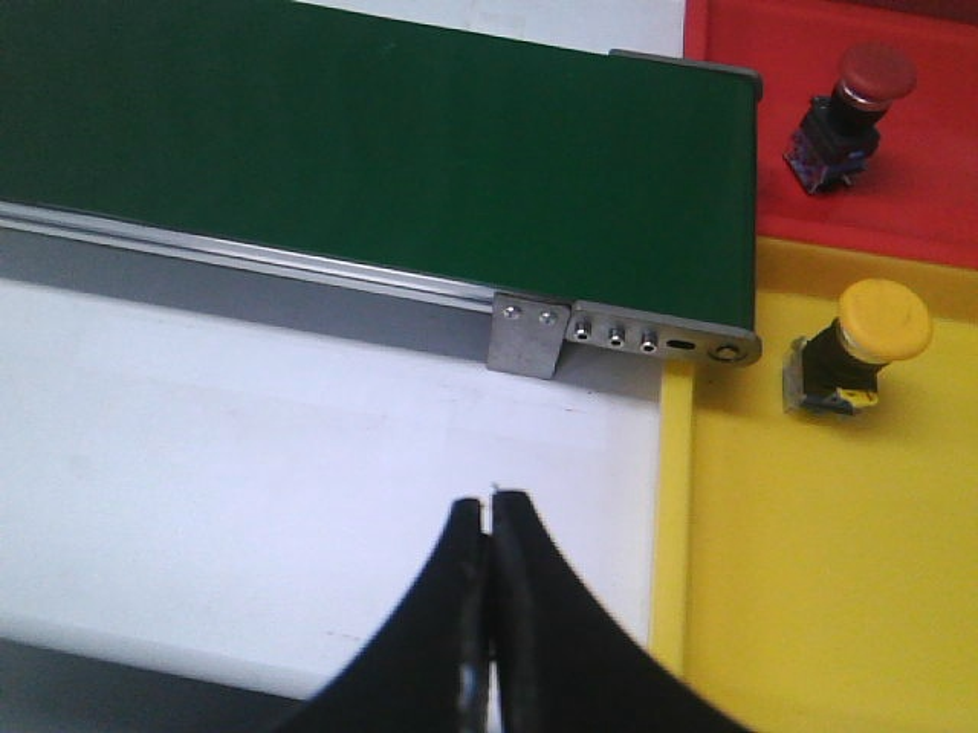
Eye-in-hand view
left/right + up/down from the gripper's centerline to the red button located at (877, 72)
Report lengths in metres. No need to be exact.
Right 0.19 m, then up 0.07 m

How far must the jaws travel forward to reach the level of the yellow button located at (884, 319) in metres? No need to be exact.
0.20 m

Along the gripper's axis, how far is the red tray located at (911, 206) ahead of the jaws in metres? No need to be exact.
0.34 m

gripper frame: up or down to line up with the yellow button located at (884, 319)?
Down

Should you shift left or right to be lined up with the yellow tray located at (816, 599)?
Right

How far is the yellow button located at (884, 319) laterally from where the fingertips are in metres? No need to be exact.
Right 0.16 m

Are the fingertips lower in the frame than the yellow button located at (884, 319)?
Yes

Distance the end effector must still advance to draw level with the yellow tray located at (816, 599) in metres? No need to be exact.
0.17 m

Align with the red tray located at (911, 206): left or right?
Right

